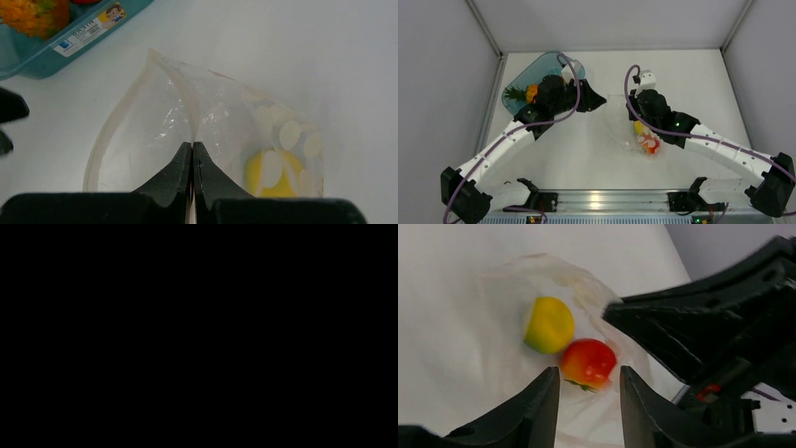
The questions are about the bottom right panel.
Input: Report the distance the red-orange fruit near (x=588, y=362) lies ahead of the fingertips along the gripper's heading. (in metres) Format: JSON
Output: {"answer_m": 0.152}
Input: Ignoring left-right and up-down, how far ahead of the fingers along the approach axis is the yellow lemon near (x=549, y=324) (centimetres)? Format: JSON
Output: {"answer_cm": 17.5}
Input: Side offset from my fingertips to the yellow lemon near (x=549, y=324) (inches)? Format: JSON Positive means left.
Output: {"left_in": 1.9}
